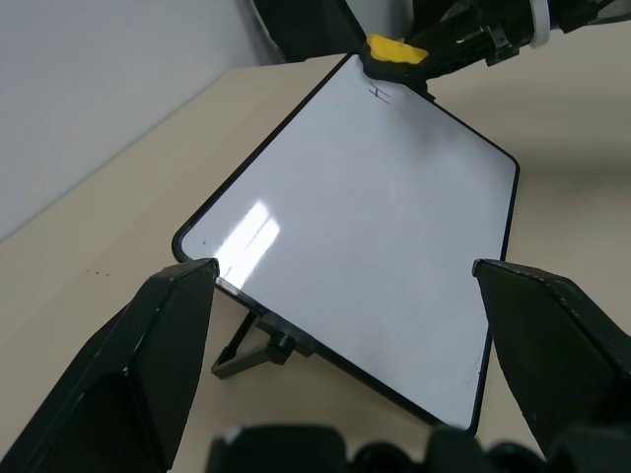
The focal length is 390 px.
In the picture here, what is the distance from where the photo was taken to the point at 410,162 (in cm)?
28.4

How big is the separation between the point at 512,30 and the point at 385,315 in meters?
0.197

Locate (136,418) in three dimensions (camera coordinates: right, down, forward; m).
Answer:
(-0.029, 0.029, 0.061)

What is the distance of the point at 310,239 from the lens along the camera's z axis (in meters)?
0.219

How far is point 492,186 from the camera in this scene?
1.016 feet

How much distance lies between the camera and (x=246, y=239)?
203 millimetres

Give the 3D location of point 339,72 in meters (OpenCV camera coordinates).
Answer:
(0.018, -0.126, 0.294)

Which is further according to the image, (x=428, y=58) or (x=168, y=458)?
(x=428, y=58)

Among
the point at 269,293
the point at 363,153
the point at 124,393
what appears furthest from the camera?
the point at 363,153

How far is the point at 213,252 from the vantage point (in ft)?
0.629

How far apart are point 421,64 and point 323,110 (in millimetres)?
89

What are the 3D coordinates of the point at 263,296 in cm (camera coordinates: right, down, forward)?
(-2.5, 2.9, 19.3)

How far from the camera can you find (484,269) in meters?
0.103

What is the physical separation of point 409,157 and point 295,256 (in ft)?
0.427

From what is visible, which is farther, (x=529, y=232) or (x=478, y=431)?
(x=529, y=232)

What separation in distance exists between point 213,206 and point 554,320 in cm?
16.8

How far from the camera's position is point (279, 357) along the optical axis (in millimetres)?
190

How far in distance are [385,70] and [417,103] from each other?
3.9 centimetres

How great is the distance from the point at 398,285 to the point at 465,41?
0.171 metres

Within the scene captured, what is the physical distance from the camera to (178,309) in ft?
0.245

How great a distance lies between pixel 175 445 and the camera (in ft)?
0.240

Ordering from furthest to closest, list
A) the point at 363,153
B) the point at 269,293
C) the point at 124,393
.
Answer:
the point at 363,153 > the point at 269,293 > the point at 124,393

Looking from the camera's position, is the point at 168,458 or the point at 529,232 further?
the point at 529,232
